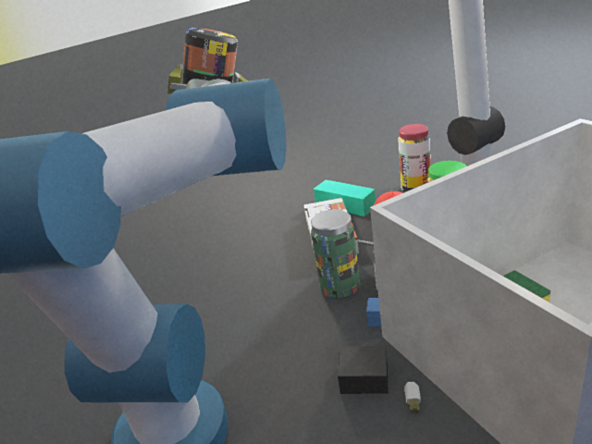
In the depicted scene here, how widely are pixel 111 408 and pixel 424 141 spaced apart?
2.494 ft

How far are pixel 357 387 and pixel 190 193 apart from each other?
79.8cm

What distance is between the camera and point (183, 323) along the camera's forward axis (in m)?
0.562

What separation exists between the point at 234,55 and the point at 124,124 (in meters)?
0.422

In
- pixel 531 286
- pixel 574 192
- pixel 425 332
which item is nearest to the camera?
pixel 425 332

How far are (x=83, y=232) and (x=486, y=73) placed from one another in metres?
0.852

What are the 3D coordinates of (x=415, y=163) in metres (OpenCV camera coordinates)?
(0.255, -0.125, 1.070)

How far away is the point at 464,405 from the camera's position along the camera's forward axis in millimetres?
611

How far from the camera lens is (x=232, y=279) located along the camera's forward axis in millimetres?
939

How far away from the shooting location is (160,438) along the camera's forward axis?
1.936ft

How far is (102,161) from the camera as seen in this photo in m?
0.426

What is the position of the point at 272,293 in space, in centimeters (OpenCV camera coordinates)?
(-4.1, 12.6, 88.3)

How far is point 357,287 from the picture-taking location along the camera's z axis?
2.763 feet

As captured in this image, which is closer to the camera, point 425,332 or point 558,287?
point 425,332

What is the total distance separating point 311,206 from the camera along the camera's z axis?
3.491ft

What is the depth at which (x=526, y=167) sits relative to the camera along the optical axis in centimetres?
74.7
